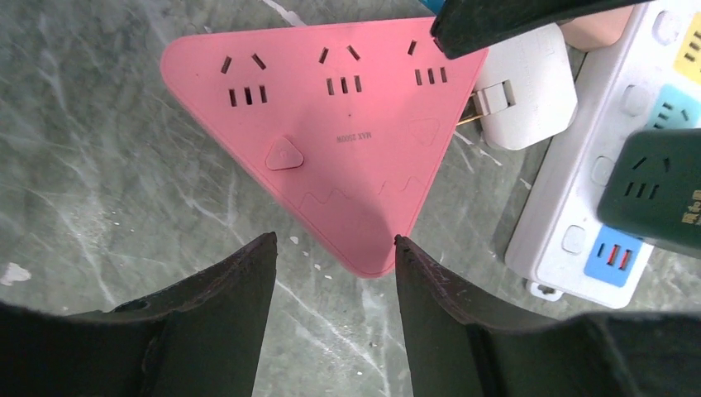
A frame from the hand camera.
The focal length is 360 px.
(1) Switching this landscape shot to portrait by rotating it 90 degrees to the left, is the adapter at (650, 198) above or below the pink triangular socket block at (329, 101)?
[A] above [B] below
Solution: A
(2) Coming at the adapter at (650, 198) from the same side as the pink triangular socket block at (329, 101): is that the left or right in the camera image?
[A] right [B] left
Solution: B
(3) Would a line sliding down from the top of the photo reach the pink triangular socket block at (329, 101) before the adapter at (650, 198)?
[A] yes [B] no
Solution: A
(4) Would tapping the white plug at (524, 87) from the right move it closer to the middle of the image?
[A] no [B] yes
Solution: B
